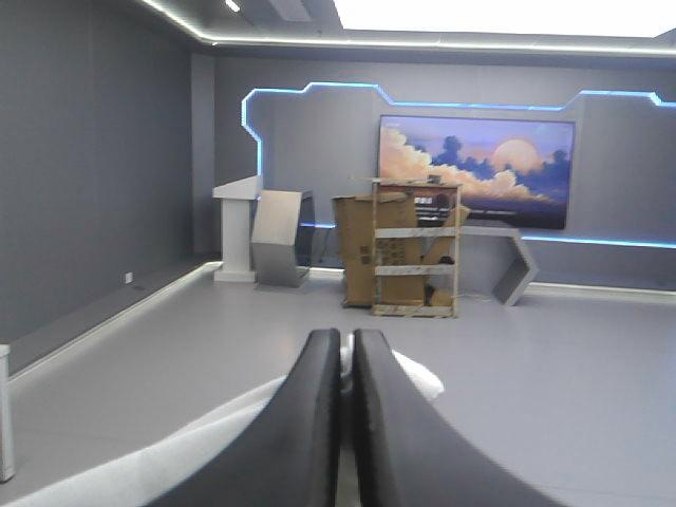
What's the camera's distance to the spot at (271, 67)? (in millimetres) 5952
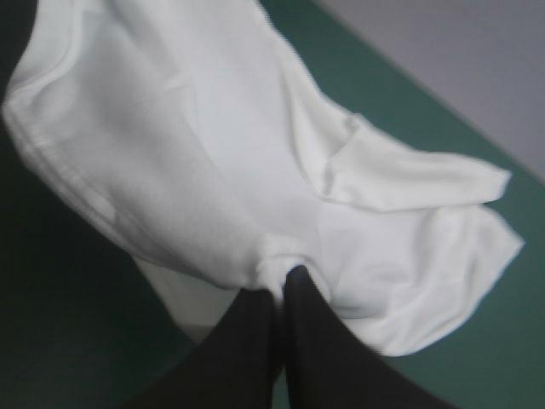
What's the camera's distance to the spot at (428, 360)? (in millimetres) 439
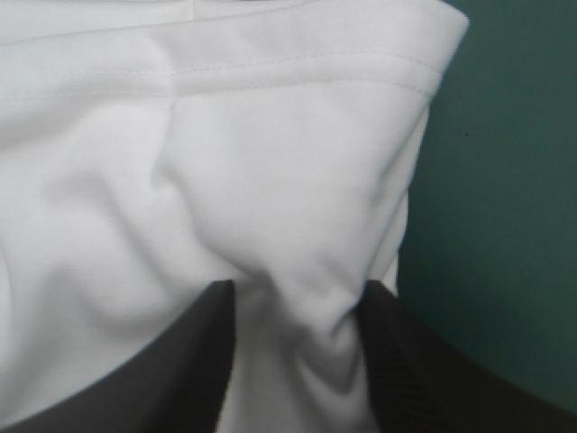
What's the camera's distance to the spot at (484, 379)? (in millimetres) 74
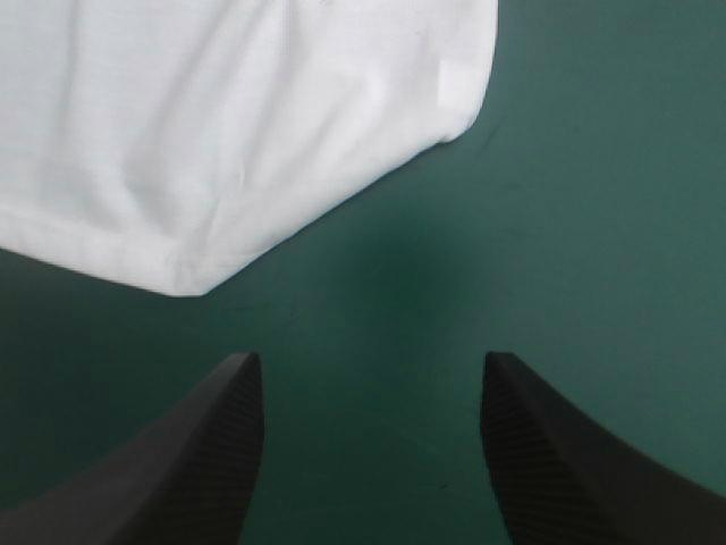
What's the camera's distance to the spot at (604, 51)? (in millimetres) 251
